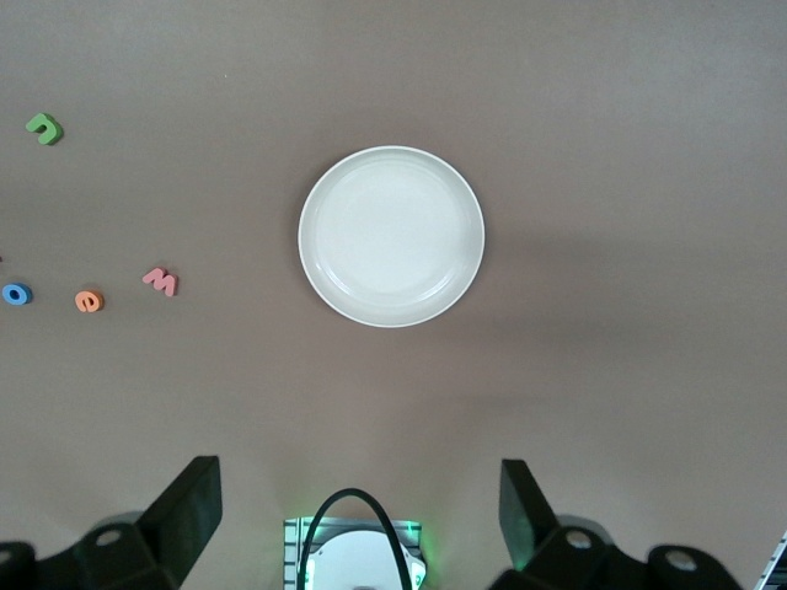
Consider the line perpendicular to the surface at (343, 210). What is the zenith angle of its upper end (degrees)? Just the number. 4
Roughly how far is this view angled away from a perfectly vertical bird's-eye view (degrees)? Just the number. 21
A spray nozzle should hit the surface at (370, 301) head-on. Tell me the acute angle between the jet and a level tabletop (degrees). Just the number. 70
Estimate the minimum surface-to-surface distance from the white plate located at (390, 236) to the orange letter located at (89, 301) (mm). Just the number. 235
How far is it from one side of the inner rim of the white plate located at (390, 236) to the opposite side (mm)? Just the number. 188
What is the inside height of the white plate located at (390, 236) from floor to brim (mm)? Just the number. 17
